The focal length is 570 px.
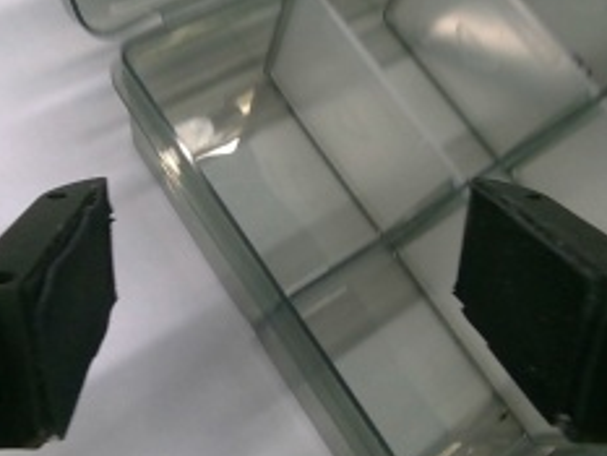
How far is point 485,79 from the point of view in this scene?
0.169 metres

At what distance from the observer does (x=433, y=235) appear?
0.471ft

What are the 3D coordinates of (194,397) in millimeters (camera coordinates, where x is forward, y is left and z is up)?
(137, 27, -41)

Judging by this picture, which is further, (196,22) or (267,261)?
(267,261)

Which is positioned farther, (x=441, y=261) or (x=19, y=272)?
(x=441, y=261)

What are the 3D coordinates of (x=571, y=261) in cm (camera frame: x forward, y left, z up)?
(7.7, -3.5, -0.4)

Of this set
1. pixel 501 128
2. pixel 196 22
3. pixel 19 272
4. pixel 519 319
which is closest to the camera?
pixel 19 272

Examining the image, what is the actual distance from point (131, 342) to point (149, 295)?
0.041 feet

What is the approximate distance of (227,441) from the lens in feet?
0.445

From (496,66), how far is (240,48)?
0.072 metres

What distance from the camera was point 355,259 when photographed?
0.157 meters

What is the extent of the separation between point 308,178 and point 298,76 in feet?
0.094

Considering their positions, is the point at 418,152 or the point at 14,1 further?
the point at 14,1

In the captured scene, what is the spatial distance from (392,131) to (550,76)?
0.048m

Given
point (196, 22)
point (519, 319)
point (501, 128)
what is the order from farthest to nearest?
point (501, 128) → point (196, 22) → point (519, 319)

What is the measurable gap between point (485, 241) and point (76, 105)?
11.7 centimetres

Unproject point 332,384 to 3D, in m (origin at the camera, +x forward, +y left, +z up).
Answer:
(0.105, -0.005, -0.029)

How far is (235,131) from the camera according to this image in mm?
164

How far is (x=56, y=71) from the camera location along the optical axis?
0.156 metres

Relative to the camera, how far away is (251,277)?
4.37 inches

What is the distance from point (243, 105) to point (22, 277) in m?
0.112

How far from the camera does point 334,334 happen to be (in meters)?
0.151

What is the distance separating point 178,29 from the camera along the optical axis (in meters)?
0.120
